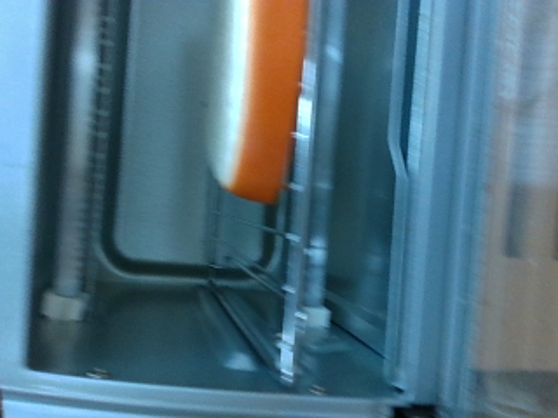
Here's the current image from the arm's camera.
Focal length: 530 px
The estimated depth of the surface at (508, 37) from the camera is 0.194 m.
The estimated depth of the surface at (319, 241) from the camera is 0.312 m.
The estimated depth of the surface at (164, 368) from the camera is 0.206 m.
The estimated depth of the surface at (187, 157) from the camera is 0.397 m.
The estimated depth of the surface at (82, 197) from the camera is 0.257 m.
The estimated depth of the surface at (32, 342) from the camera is 0.196 m.
